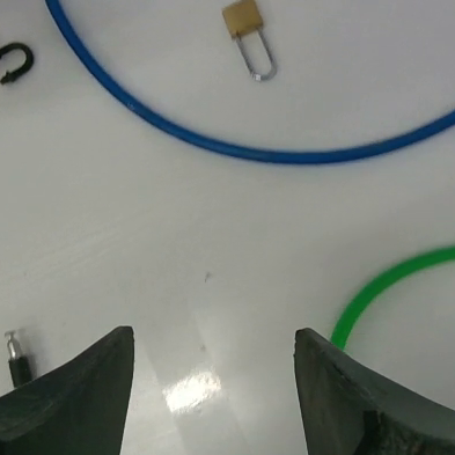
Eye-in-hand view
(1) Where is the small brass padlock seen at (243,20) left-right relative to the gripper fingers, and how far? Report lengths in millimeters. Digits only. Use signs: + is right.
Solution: 24
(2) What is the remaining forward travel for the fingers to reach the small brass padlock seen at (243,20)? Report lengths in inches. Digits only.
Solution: 13.7
